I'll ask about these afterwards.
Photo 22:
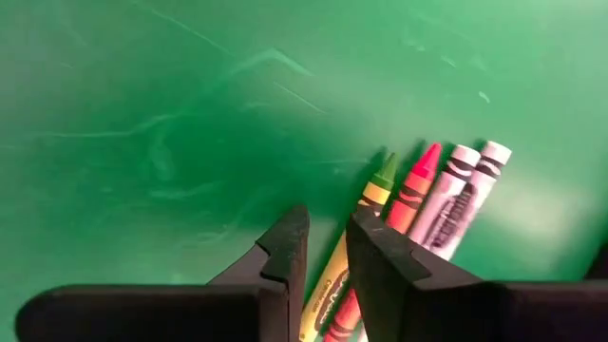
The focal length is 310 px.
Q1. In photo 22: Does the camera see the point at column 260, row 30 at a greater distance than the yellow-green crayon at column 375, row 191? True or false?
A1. False.

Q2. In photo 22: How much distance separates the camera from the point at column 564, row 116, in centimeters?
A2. Depth: 13.3 cm.

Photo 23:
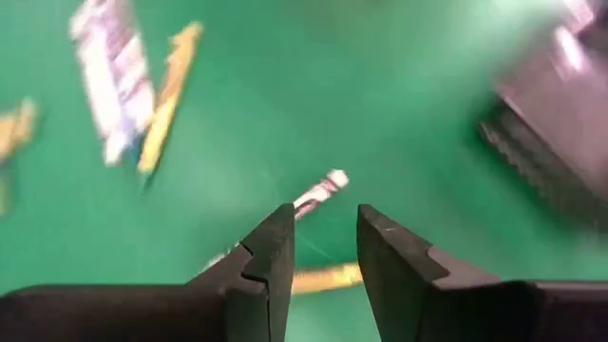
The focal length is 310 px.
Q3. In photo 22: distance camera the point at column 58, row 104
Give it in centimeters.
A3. 8.3 cm from the camera.

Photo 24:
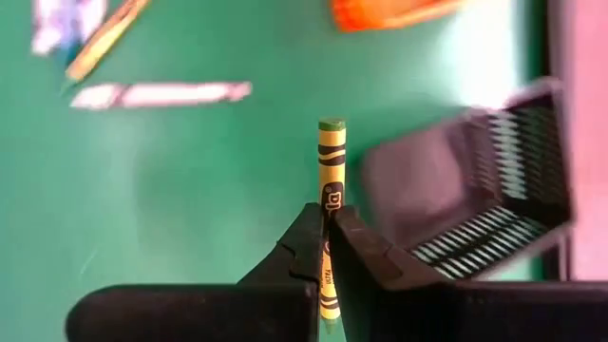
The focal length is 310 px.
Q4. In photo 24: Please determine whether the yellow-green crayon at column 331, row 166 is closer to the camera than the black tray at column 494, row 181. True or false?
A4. True.

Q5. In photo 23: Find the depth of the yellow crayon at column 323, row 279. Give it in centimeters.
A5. It's roughly 15.8 cm from the lens.

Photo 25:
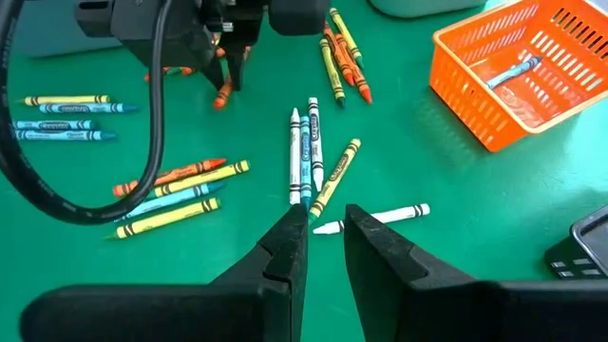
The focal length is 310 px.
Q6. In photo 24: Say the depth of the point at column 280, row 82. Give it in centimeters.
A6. The depth is 20.6 cm.

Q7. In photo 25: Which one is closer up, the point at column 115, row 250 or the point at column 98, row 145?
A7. Should be the point at column 115, row 250.

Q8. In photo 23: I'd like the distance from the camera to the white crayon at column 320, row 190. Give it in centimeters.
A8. The camera is 15.9 cm from the white crayon at column 320, row 190.

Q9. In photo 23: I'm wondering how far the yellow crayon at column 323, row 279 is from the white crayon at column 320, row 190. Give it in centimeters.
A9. Roughly 4.5 cm.

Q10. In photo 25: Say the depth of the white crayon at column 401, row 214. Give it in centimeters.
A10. 24.1 cm from the camera.

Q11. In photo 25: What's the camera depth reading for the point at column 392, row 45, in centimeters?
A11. I'd say 33.0 cm.

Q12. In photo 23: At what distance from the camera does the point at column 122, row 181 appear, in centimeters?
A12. It's roughly 16.6 cm from the lens.

